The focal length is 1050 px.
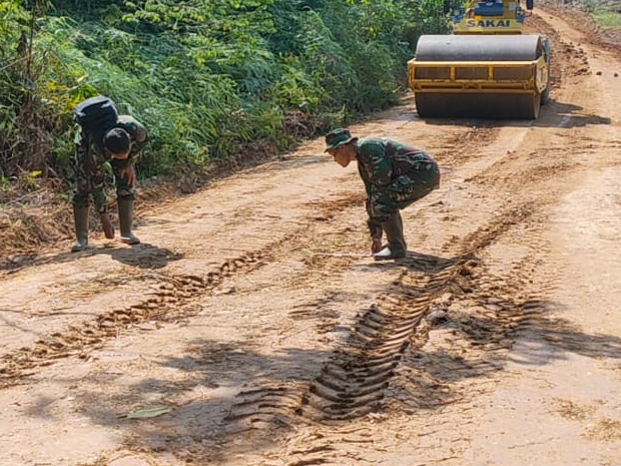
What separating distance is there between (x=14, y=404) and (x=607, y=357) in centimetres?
318

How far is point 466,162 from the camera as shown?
44.6 ft

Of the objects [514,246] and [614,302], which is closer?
[614,302]

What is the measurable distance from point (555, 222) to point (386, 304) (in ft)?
11.1

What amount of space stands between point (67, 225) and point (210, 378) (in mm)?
4565

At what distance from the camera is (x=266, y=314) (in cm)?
683

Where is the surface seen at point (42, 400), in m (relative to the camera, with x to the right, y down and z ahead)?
(-1.35, 0.84, 5.22)

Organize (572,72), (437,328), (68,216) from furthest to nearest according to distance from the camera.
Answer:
(572,72) > (68,216) > (437,328)

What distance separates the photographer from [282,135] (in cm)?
1537

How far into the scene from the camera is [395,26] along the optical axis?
25.1 metres

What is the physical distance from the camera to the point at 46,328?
21.2 feet

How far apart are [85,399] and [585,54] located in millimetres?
25236

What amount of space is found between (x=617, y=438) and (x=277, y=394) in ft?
5.14

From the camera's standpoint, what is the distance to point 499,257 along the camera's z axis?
8.59 meters

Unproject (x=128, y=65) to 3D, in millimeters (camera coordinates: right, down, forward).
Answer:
(-2396, -2209, 13635)

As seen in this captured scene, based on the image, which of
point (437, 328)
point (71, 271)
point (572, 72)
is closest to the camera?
point (437, 328)

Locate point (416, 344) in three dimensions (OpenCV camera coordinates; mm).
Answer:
(602, 639, 6181)

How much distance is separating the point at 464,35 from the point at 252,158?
5.09 meters

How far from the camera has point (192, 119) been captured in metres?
13.4

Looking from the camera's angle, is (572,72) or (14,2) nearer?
(14,2)

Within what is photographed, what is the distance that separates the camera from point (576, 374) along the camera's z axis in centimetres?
561

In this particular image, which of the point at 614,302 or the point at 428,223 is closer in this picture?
the point at 614,302

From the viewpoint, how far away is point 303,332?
6365mm
